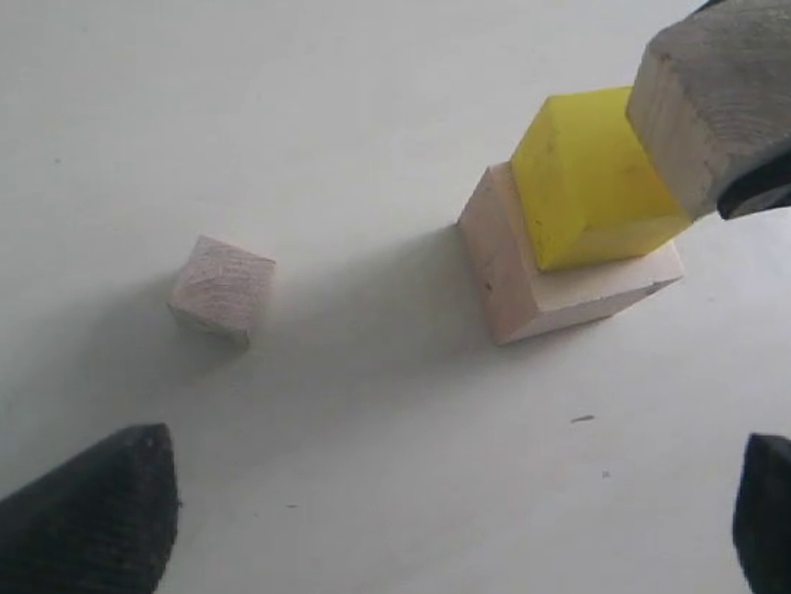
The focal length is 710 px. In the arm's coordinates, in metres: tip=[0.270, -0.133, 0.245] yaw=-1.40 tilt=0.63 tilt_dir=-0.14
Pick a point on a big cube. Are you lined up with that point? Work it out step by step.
Big cube: pixel (556, 266)
Spot straight below the gripper: (350, 472)
Offset right in the picture ≈ 0.084 m
Offset up in the picture ≈ 0.093 m
Picture right, in the arm's axes = (cos(yaw), sin(yaw)) = (cos(-1.40), sin(-1.40)) = (0.170, -0.985)
Picture up, in the arm's axes = (-sin(yaw), cos(yaw)) = (0.985, 0.170)
Move = offset right × picture right + offset up × picture up = 0.084 × (0.170, -0.985) + 0.093 × (0.985, 0.170) = (0.106, -0.067) m
Goal = tip + move = (0.270, -0.133) + (0.106, -0.067) = (0.376, -0.200) m
Length of the move = √(0.106² + (-0.067)²) = 0.125 m
Lined up (within 0.02 m)? 0.125 ≥ 0.02, so no
